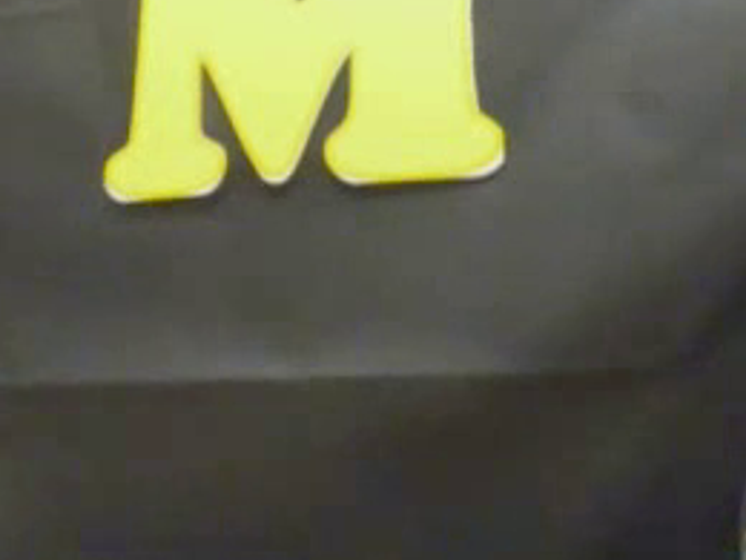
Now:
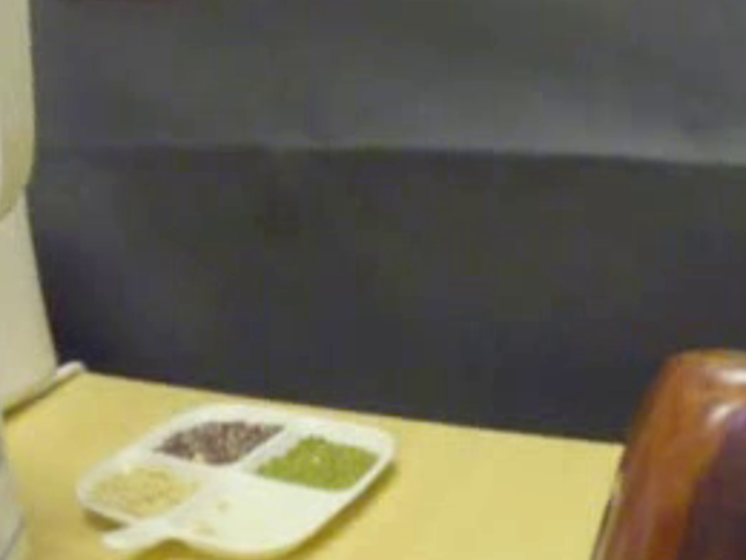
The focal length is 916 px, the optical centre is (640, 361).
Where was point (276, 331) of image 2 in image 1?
[7, 525]
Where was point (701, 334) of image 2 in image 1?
[310, 517]
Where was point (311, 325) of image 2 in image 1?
[30, 520]
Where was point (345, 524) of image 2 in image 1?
out of view
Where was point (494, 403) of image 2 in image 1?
out of view
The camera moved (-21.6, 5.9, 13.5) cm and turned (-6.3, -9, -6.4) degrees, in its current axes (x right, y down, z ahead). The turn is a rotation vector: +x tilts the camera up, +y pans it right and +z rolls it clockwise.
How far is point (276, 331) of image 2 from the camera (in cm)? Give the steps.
Same point in image 1: (7, 525)
Lens distortion: too large to triangulate
Depth ≈ 68.0 cm
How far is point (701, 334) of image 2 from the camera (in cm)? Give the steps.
Same point in image 1: (310, 517)
Lens distortion: too large to triangulate
Depth ≈ 65.9 cm
